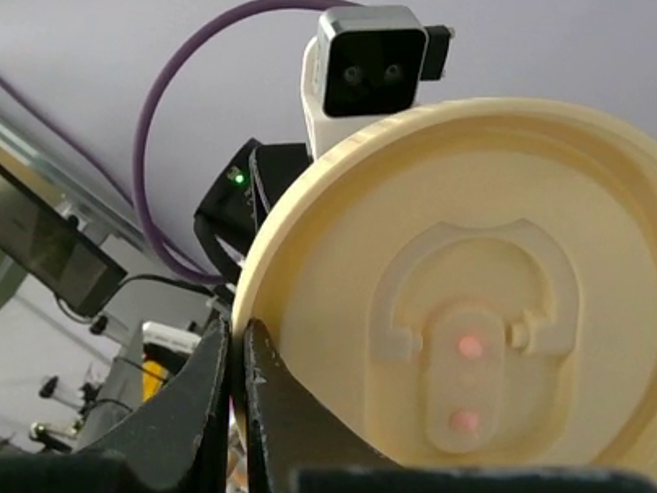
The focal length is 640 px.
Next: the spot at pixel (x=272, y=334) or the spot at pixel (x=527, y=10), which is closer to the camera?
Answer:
The spot at pixel (x=272, y=334)
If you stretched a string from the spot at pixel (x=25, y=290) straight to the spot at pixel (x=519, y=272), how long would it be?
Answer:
3522 mm
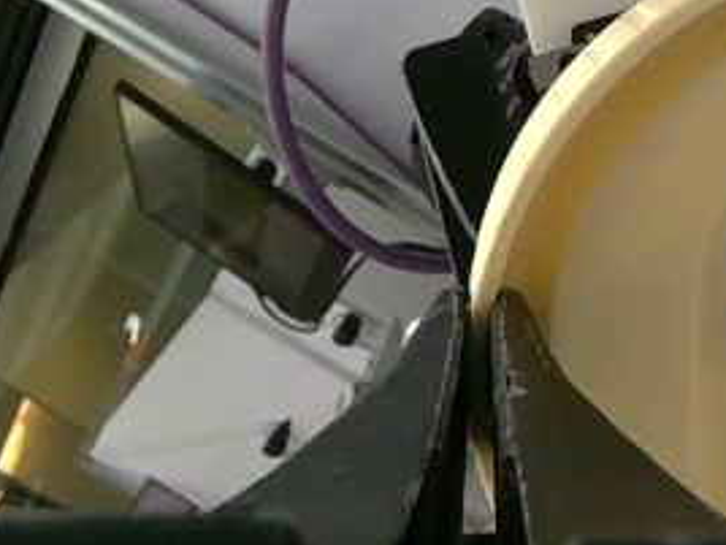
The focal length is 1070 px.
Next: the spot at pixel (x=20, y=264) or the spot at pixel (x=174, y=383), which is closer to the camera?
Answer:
The spot at pixel (x=174, y=383)
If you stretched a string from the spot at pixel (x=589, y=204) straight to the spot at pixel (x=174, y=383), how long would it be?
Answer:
3585 mm
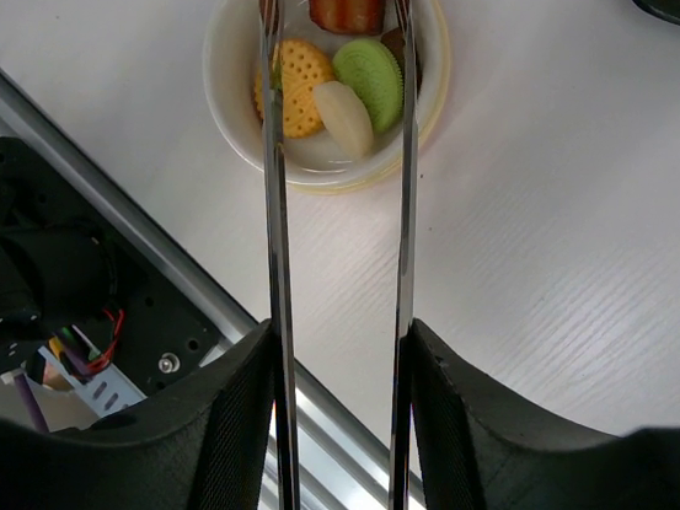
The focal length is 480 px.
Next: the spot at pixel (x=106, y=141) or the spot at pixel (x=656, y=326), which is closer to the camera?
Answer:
The spot at pixel (x=656, y=326)
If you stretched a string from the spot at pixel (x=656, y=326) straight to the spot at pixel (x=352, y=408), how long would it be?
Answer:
174 mm
